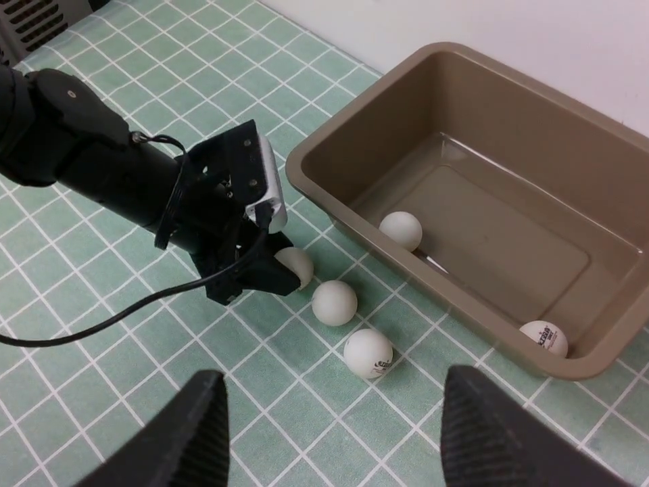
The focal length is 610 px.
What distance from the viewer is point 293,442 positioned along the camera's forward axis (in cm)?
49.2

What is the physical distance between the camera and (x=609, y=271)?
555 mm

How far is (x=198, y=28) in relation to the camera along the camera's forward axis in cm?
83.7

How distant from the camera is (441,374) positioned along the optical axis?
0.515 meters

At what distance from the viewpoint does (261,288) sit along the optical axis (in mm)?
490

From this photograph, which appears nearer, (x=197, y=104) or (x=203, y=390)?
(x=203, y=390)

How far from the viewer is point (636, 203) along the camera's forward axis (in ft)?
1.788

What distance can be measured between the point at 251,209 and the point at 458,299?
165mm

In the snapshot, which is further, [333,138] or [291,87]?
[291,87]

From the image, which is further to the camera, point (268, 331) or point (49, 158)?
point (268, 331)

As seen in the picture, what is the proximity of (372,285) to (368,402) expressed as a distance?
0.374ft

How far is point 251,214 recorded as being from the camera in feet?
1.388

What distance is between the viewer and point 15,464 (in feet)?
1.641

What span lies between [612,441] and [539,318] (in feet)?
0.367

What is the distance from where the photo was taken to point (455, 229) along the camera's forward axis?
59.6 centimetres

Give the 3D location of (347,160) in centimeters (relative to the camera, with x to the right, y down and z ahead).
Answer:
(2.2, -8.0, 59.2)

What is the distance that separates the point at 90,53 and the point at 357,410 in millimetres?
609

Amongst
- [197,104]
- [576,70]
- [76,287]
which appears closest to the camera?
[576,70]

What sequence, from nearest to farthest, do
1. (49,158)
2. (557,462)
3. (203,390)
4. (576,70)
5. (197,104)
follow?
(557,462), (203,390), (49,158), (576,70), (197,104)

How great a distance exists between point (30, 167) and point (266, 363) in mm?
257

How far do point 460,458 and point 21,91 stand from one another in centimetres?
34.2

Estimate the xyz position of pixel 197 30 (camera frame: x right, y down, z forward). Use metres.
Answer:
(-0.173, -0.288, 0.835)

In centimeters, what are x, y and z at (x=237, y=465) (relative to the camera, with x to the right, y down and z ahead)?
(-6.9, 17.7, 48.5)
